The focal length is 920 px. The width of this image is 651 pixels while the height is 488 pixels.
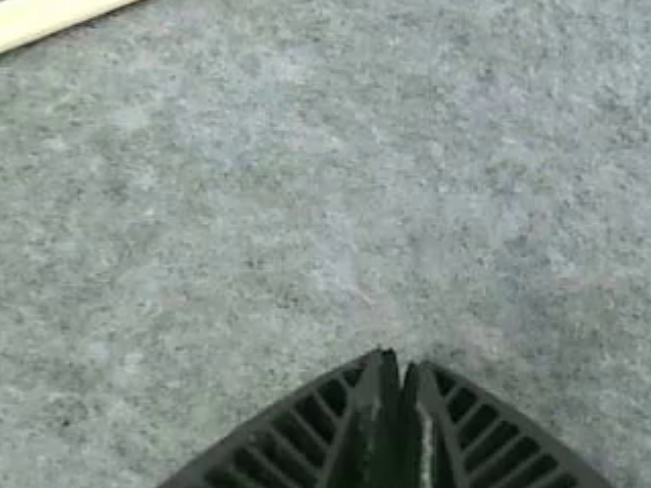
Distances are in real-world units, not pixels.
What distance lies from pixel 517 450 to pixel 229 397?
7.9 centimetres

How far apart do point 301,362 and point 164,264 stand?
0.034m

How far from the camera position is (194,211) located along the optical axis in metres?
0.197

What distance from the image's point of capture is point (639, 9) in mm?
238

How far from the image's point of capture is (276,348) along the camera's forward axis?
0.611ft

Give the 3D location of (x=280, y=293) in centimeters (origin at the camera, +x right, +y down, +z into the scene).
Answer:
(-0.9, 1.0, 19.1)

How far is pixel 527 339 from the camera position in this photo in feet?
0.633

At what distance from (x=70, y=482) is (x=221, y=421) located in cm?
2.7

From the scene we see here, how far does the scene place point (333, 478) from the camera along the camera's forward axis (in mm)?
115

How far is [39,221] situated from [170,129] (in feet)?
0.107

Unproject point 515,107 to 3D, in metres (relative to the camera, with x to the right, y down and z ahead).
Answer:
(0.046, -0.033, 0.218)

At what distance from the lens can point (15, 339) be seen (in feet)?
0.597

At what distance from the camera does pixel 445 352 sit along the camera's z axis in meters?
0.189

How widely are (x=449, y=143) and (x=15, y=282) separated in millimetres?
96

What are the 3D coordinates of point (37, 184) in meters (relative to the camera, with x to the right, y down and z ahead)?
(-0.058, -0.012, 0.196)

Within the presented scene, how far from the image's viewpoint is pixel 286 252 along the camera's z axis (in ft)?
0.639

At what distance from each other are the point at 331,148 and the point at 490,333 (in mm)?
54

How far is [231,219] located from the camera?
197 millimetres
